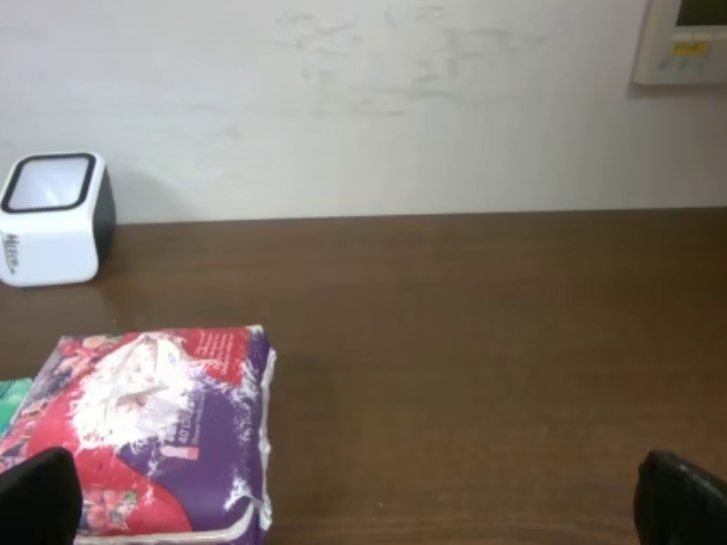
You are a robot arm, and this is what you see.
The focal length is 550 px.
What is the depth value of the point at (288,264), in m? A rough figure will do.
0.53
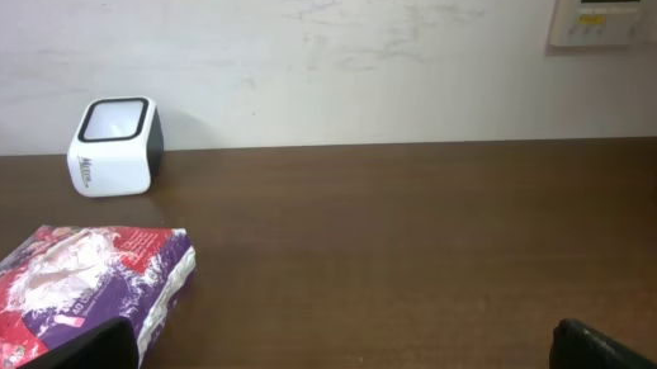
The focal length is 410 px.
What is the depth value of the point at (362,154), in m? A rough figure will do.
0.60
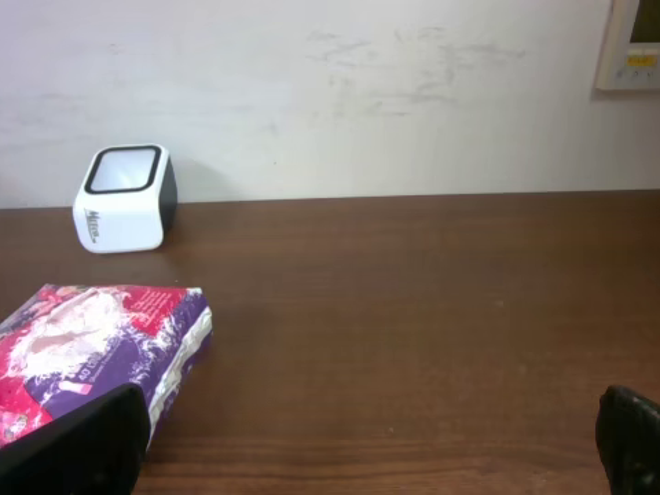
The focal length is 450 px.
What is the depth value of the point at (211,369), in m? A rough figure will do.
0.35
